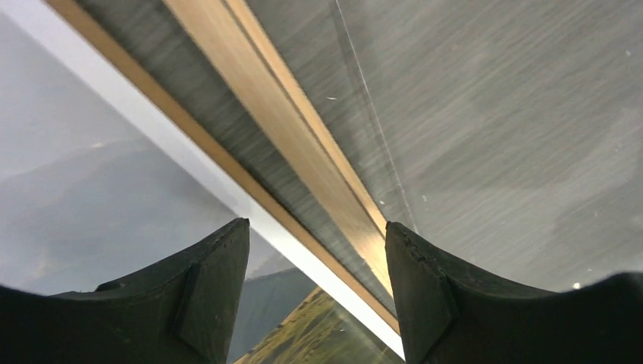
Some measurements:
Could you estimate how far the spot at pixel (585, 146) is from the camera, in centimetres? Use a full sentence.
The range from the camera to the spot at pixel (585, 146) is 17.5cm.

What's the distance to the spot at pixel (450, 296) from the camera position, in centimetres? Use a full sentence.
The spot at pixel (450, 296) appears at a camera distance of 7.2cm.

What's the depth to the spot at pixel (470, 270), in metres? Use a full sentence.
From where the picture was taken, the spot at pixel (470, 270) is about 0.087m away.

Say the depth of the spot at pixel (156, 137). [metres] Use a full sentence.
From where the picture was taken, the spot at pixel (156, 137) is about 0.130m away.

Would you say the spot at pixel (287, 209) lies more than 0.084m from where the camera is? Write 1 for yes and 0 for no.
1

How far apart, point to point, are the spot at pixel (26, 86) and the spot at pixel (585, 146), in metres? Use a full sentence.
From the spot at pixel (26, 86) to the spot at pixel (585, 146) it is 0.254m.

